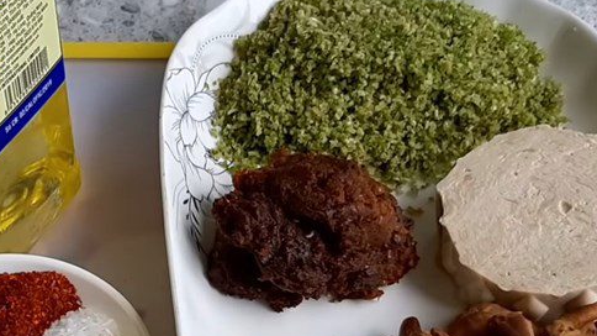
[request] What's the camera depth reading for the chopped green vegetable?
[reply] The chopped green vegetable sits about 491 millimetres away.
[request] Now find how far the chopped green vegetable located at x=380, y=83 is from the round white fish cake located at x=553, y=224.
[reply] Approximately 77 millimetres.
